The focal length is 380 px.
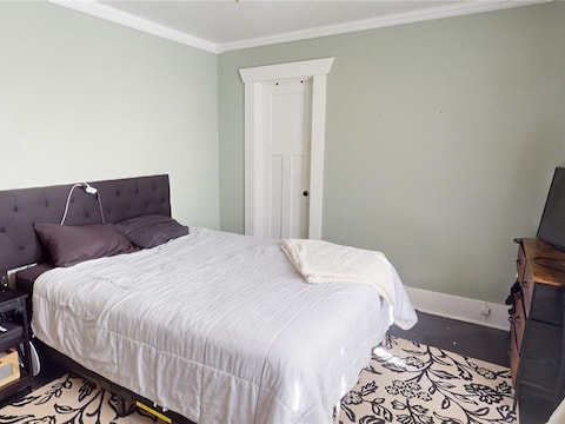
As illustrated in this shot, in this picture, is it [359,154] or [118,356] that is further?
[359,154]

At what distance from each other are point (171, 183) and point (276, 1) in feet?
6.09

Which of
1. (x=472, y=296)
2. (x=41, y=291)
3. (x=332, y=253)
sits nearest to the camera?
(x=41, y=291)

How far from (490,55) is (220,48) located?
8.16 feet

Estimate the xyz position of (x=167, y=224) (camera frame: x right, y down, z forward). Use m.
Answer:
(-0.98, 0.11, 3.18)

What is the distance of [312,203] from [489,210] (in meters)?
1.48

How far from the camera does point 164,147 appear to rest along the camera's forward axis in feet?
11.7

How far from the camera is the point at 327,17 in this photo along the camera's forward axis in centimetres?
322

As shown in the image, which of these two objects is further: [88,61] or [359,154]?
[359,154]

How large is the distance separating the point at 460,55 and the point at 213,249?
2.42 meters

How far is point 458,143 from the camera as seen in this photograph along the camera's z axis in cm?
317

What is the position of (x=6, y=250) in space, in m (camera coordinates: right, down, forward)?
(-1.77, 0.25, 2.33)

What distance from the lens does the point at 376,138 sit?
11.4 feet

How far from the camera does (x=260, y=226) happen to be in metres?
4.20

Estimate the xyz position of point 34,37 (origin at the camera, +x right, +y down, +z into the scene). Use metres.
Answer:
(-1.66, -1.17, 2.44)

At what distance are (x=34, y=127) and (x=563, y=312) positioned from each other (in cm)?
327

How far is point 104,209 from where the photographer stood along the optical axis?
3.00 metres

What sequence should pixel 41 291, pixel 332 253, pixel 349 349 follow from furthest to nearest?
pixel 332 253 → pixel 41 291 → pixel 349 349

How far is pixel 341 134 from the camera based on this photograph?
3.59 metres

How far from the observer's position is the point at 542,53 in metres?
2.83

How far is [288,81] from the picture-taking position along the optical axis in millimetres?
3837

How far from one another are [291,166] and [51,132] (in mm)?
2217

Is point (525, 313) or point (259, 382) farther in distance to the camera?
point (525, 313)
